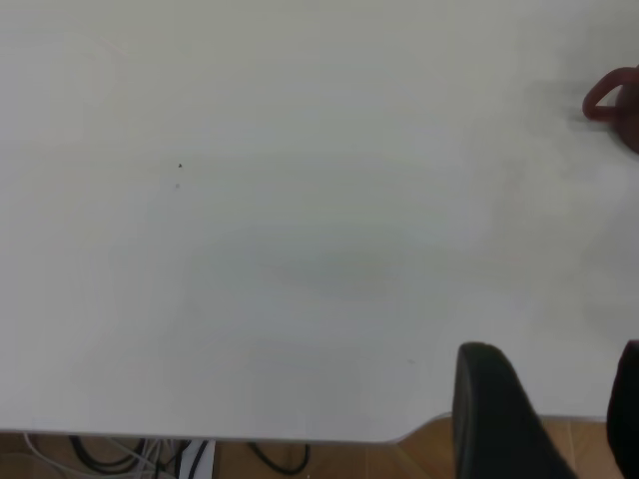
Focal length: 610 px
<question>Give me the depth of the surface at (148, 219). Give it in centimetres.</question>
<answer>Approximately 51cm.</answer>
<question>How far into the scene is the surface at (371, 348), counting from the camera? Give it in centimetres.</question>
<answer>I'd say 47cm.</answer>
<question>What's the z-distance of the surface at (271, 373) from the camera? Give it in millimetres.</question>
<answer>Somewhere near 455mm.</answer>
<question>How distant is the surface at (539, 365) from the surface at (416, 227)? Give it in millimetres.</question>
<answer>It comes to 145mm.</answer>
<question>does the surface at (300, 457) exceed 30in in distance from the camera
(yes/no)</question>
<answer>Yes.</answer>
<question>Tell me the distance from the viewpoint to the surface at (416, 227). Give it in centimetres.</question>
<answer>Roughly 51cm.</answer>
